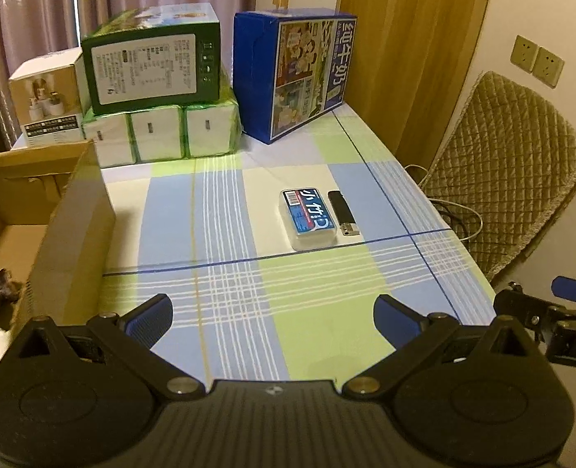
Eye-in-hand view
Input: Estimate the distance between the camera and the cardboard box located at (x=70, y=224). In centimetres, please. Round it. Format: JSON
Output: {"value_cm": 23}
Input: Find a black lighter and give the pixel. Format: JSON
Output: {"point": [343, 217]}
Input: how far between the small blue-labelled case located at (x=309, y=218) and the point at (x=9, y=237)
In centimetres, please. Round it. Format: JSON
Output: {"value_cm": 44}
